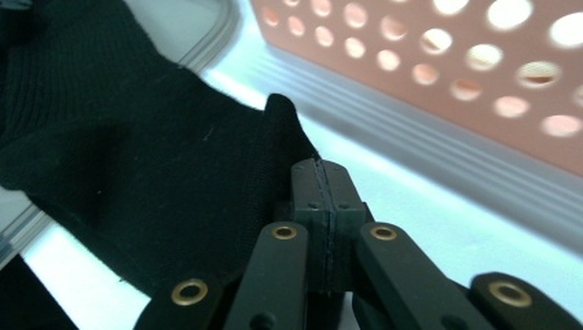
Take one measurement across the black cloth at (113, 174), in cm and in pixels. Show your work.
Real span ≈ 8.4 cm
Endpoints: (75, 234), (182, 69)
Span in the image = √((182 − 75)² + (234 − 69)²) = 197 px
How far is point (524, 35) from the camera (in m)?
0.079
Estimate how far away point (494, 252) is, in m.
0.101
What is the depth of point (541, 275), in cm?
9.6
